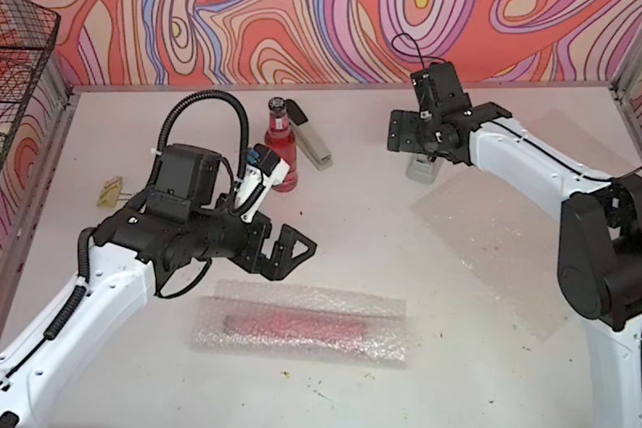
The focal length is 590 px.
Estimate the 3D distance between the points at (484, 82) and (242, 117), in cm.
74.7
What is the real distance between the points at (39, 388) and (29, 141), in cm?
81.5
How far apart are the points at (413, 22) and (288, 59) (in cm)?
26.3
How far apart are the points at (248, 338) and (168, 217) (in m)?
0.29
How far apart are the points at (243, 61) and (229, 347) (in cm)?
59.7
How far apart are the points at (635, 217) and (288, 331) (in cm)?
47.9
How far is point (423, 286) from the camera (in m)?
0.94
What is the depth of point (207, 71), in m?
1.24
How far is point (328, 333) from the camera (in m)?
0.83
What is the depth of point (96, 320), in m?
0.49
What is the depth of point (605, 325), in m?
0.58
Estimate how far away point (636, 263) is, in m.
0.58
